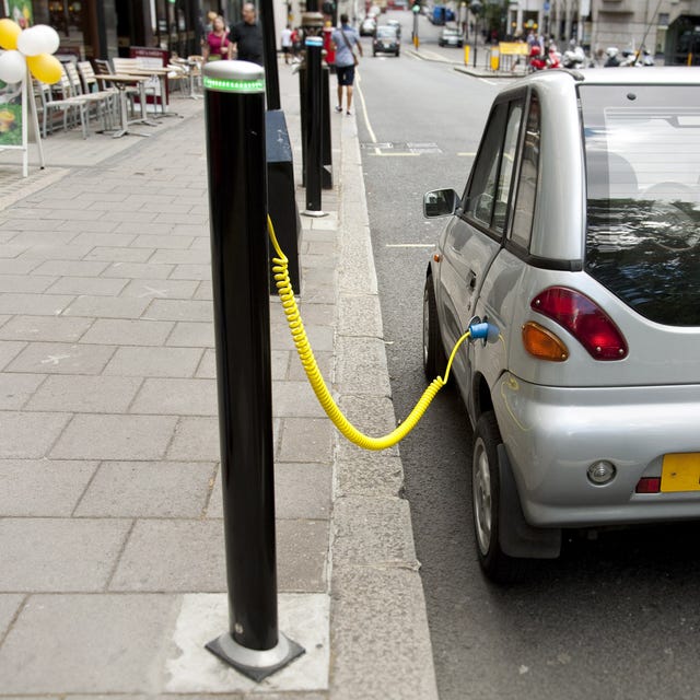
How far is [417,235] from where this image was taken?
30.3 feet

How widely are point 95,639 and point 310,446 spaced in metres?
1.58

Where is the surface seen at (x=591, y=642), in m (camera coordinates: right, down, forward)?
(0.76, 0.92, 2.90)

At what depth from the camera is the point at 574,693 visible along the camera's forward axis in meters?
2.67

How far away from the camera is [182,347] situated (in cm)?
538

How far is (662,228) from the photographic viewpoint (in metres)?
2.92

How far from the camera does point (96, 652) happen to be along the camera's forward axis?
2.67m

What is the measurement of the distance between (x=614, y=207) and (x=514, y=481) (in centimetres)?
93

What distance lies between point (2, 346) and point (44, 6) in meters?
12.8

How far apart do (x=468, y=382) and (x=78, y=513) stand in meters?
1.58

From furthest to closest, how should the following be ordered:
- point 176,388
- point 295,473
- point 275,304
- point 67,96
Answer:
point 67,96 > point 275,304 > point 176,388 > point 295,473

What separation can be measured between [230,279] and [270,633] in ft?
3.43

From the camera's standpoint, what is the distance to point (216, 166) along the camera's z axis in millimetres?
2176

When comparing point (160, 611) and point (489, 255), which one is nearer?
point (160, 611)

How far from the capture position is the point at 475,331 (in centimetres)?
327

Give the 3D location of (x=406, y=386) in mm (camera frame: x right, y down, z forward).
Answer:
(314, 204, 5113)

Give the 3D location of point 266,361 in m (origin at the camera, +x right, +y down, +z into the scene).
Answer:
(-0.22, 0.03, 2.37)

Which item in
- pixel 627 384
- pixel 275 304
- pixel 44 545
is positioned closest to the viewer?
pixel 627 384

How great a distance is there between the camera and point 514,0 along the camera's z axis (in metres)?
69.2

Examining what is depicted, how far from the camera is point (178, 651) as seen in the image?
2.67m

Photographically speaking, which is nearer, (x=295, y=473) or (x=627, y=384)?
(x=627, y=384)

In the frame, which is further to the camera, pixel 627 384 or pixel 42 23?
pixel 42 23

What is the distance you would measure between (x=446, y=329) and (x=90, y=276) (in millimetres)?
3524
